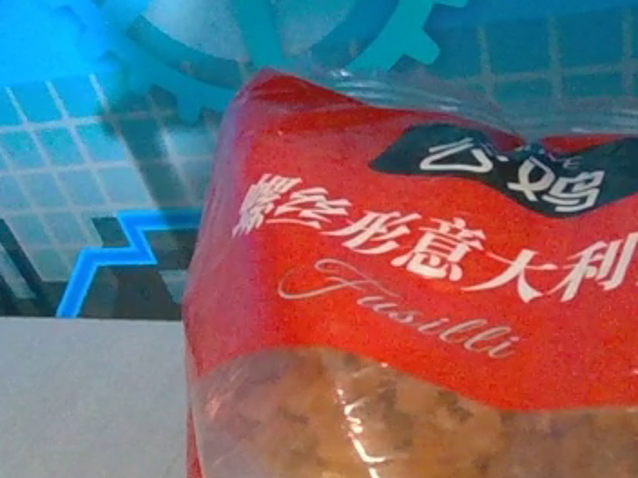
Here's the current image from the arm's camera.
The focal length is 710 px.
Q: How far is point x=341, y=55 from me, looking through this camera?
(A) 0.17 metres (B) 0.27 metres (C) 0.43 metres (D) 0.10 metres
A: C
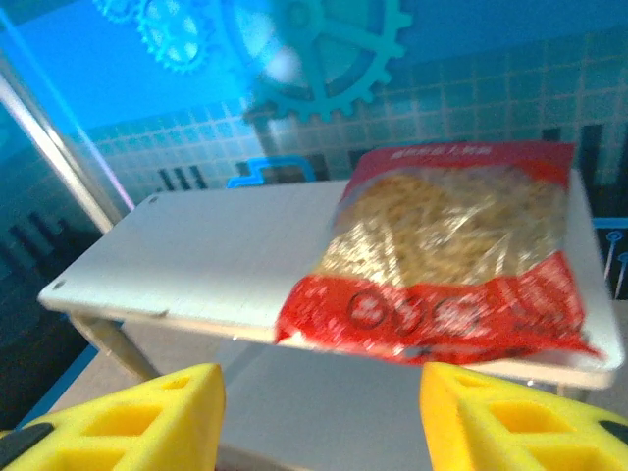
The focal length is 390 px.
Q: How far is point x=58, y=106 from me, looking through this camera?
(A) 0.76 metres (B) 0.45 metres (C) 0.27 metres
A: A
